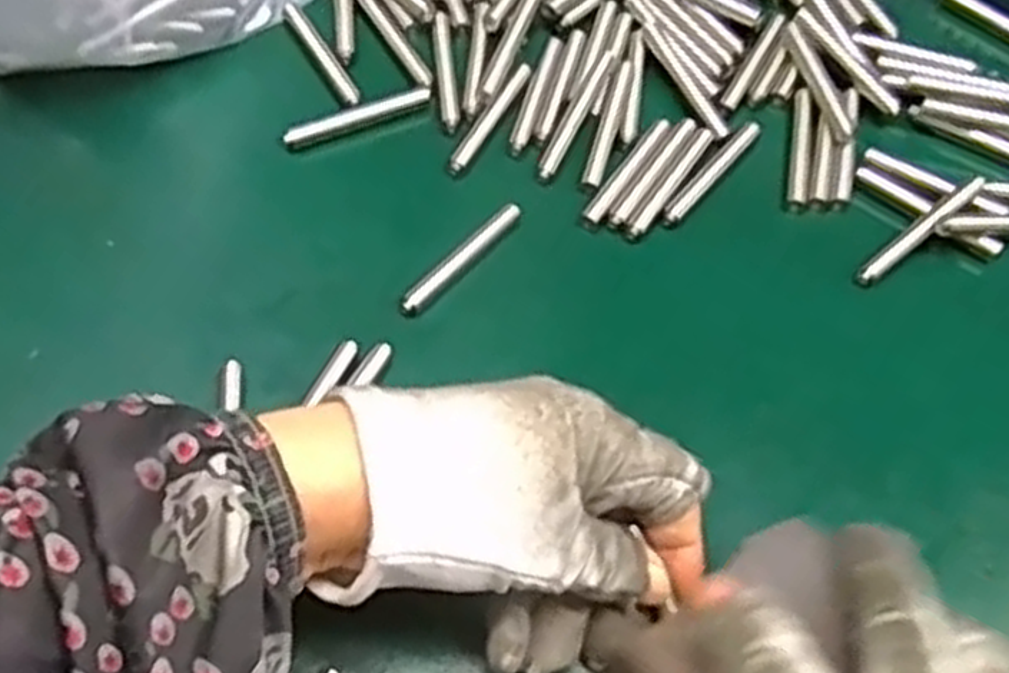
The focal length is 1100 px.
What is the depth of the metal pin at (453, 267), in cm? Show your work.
Edges: (401, 313), (519, 207)
True size ≈ 5.6 cm
Apparent size = sqrt((519 - 401)^2 + (313 - 207)^2) = 159 px
Distance = focal length * true size / apparent size = 1100 * 5.6 / 159 = 38.7 cm
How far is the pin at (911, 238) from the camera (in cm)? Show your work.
Edges: (859, 284), (981, 179)
True size ≈ 5.8 cm
Apparent size = sqrt((981 - 859)^2 + (284 - 179)^2) = 161 px
Distance = focal length * true size / apparent size = 1100 * 5.8 / 161 = 39.6 cm
